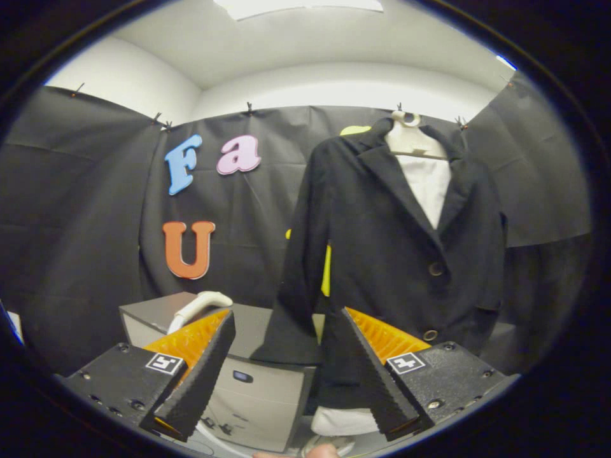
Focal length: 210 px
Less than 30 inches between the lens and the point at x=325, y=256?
Yes

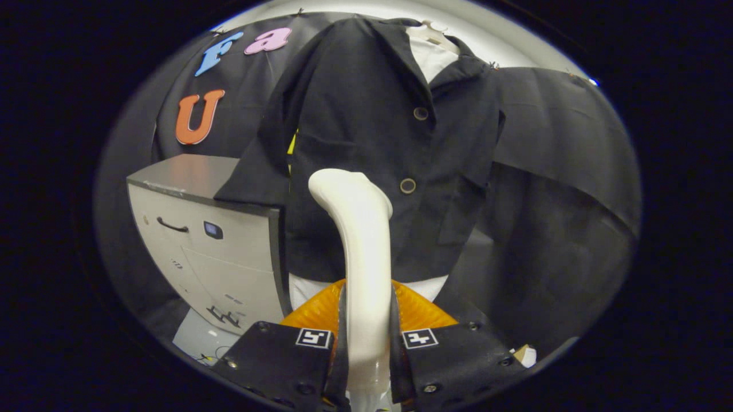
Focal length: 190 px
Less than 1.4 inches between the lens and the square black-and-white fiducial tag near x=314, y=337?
No

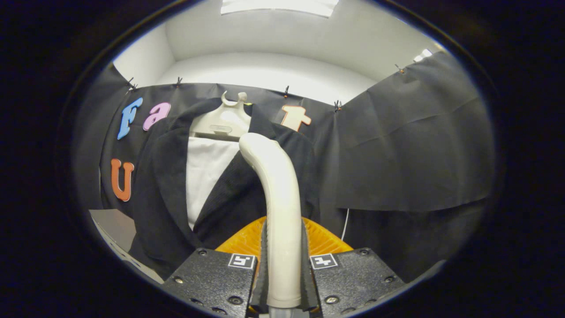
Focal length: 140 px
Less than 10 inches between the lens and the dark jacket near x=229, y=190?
Yes

